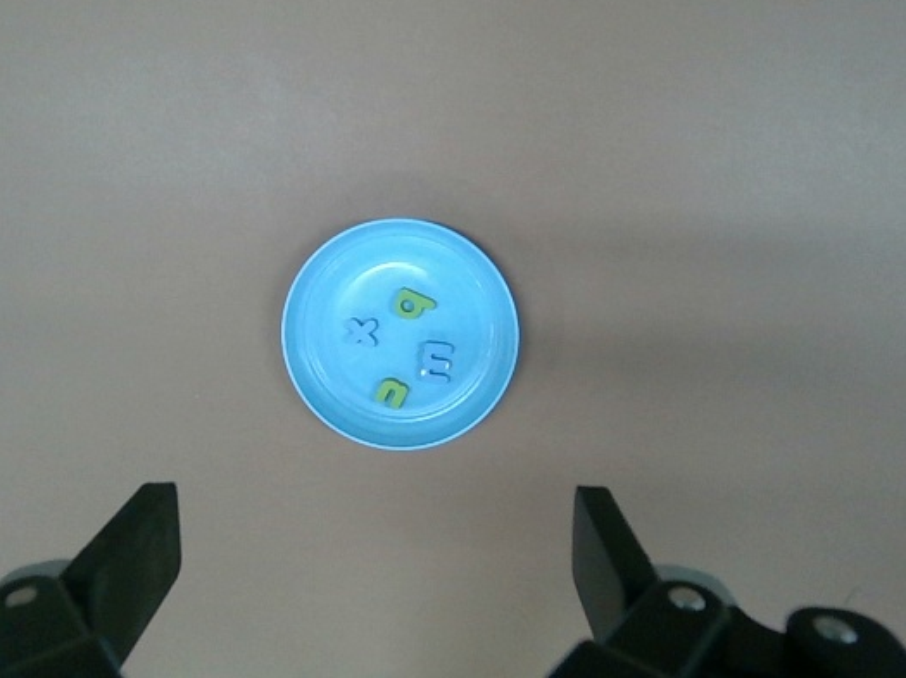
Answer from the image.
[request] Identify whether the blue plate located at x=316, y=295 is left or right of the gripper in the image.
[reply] left
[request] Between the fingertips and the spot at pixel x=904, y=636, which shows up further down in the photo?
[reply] the spot at pixel x=904, y=636
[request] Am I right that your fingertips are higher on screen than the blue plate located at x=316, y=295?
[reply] no
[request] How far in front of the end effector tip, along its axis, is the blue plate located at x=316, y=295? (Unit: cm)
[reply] 41.2
